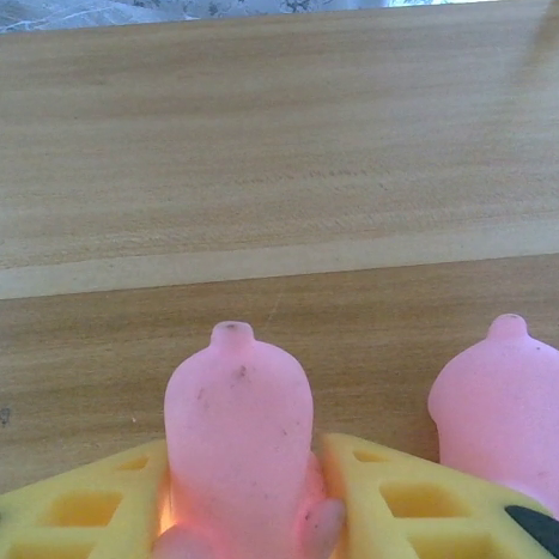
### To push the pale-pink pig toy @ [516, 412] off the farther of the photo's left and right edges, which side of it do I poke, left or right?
right

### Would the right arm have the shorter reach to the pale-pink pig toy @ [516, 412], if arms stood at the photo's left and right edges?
yes

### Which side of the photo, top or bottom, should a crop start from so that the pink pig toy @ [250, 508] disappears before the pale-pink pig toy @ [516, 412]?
bottom

